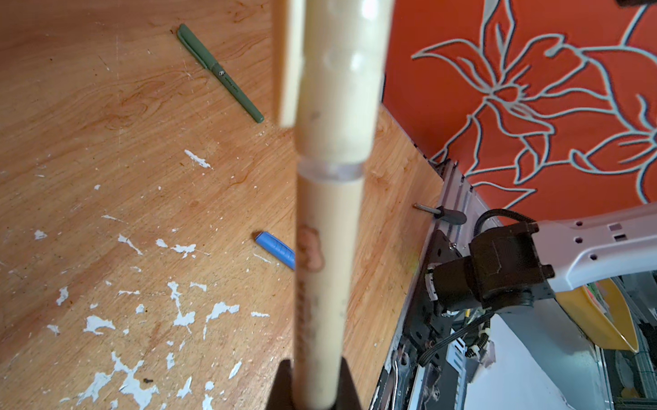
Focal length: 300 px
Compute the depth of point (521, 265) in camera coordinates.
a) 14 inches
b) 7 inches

a) 14 inches

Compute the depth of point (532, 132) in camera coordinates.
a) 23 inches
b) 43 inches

a) 23 inches

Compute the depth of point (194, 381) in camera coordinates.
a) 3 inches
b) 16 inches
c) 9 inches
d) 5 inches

c) 9 inches

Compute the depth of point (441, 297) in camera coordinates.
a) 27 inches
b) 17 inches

b) 17 inches

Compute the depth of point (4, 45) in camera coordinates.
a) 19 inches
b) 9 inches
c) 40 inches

b) 9 inches

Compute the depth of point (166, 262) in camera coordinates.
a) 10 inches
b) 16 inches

a) 10 inches

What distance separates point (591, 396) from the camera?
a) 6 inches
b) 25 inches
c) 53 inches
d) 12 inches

b) 25 inches

